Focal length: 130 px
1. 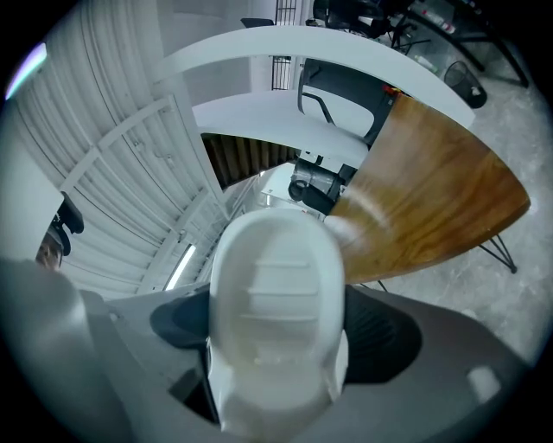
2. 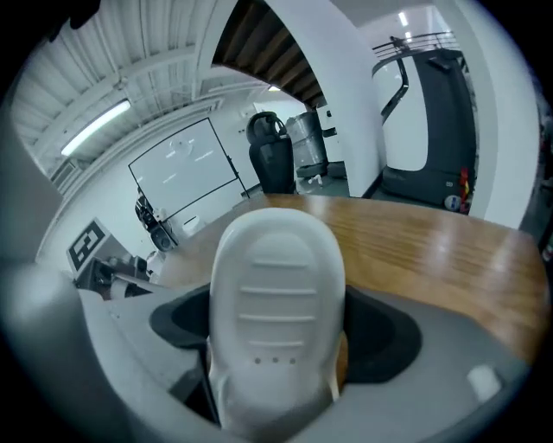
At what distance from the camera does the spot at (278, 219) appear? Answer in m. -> about 0.09 m
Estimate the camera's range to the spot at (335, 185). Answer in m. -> about 1.50 m
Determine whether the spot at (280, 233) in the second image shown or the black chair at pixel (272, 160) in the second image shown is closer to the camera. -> the spot at (280, 233) in the second image shown
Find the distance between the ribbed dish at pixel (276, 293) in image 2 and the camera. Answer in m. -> about 0.08 m
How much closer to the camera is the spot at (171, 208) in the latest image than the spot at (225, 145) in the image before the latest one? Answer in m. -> 0.68 m
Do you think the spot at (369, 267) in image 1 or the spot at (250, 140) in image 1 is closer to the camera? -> the spot at (369, 267) in image 1
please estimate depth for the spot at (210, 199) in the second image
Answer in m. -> about 2.68 m
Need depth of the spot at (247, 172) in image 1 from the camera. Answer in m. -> about 2.89 m
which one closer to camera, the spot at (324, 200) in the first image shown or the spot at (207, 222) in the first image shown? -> the spot at (324, 200) in the first image shown
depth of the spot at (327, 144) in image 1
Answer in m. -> about 1.26 m
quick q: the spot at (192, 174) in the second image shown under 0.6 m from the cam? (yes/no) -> no
